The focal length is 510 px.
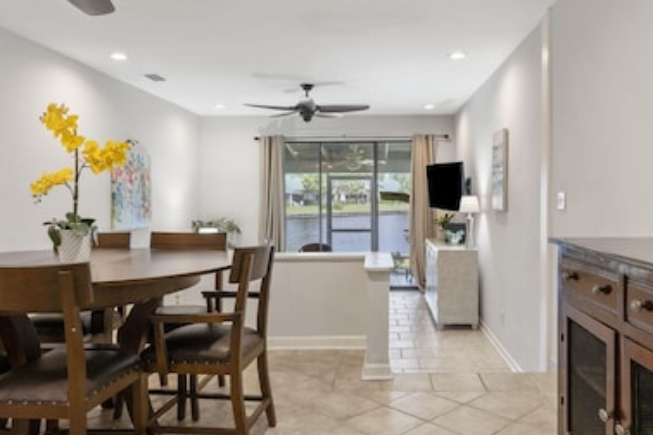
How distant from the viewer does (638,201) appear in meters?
2.15

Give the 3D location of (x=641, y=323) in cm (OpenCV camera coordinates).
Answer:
(77, 26, 116)

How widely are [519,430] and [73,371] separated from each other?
1.89m

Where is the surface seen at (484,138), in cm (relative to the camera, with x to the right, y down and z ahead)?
(181, -89, 560)

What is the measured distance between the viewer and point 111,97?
5582 mm

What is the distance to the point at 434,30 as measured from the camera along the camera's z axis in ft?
12.5

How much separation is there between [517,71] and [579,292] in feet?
10.5

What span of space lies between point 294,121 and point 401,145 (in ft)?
5.82

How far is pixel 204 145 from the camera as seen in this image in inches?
319

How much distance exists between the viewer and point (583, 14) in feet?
8.98

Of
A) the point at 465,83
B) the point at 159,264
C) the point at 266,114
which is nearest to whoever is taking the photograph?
the point at 159,264

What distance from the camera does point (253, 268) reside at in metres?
2.26

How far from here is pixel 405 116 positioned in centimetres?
782

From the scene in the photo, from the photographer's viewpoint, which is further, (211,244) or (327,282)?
(327,282)

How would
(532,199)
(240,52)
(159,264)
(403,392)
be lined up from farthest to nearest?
(240,52) → (532,199) → (403,392) → (159,264)

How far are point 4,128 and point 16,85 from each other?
1.27ft

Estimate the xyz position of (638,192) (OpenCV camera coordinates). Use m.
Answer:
(1.41, -0.11, 2.15)

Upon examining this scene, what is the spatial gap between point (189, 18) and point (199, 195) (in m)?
4.57

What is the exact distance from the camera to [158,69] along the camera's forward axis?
208 inches

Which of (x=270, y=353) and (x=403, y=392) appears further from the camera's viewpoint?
(x=270, y=353)

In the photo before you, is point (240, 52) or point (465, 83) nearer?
point (240, 52)

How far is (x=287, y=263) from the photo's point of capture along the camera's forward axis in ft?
12.8

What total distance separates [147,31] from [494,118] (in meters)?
3.29
